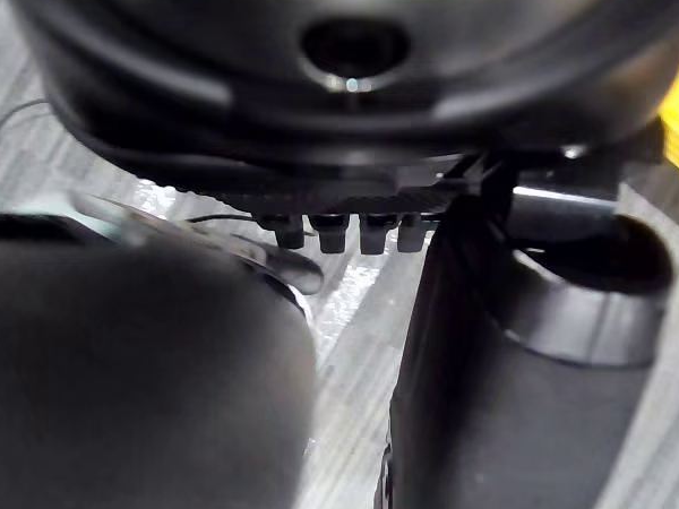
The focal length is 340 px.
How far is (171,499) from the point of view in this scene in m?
0.075

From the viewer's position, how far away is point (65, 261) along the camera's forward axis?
10.0 cm

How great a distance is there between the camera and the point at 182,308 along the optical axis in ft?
0.378

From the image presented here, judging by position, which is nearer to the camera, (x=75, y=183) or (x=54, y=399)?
(x=54, y=399)

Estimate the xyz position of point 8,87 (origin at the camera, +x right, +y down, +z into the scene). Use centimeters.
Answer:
(-56.4, -28.4, 59.8)

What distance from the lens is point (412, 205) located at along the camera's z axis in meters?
0.079

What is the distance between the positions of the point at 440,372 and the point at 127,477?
6.9 cm

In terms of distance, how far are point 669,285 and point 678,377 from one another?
3.269 ft

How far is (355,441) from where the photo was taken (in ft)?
2.183

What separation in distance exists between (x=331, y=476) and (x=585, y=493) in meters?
0.754

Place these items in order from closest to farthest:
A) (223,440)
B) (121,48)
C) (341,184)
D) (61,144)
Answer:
(121,48)
(341,184)
(223,440)
(61,144)

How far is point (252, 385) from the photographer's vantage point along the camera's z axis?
119 millimetres

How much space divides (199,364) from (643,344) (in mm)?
107

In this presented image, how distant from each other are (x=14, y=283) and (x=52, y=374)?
29mm

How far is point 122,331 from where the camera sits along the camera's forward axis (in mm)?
93

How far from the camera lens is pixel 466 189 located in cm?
6.3

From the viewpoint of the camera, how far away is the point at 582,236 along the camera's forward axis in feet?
0.160

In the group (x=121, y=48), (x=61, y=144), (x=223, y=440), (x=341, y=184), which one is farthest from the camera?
(x=61, y=144)

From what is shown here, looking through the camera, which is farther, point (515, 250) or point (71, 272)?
point (71, 272)

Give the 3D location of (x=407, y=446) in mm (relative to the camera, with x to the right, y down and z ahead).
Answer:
(13, 37, 63)

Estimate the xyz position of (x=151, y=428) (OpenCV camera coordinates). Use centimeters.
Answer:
(-4.5, 4.2, 8.0)

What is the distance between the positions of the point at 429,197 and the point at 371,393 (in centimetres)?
65.3

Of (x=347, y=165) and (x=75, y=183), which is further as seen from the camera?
(x=75, y=183)
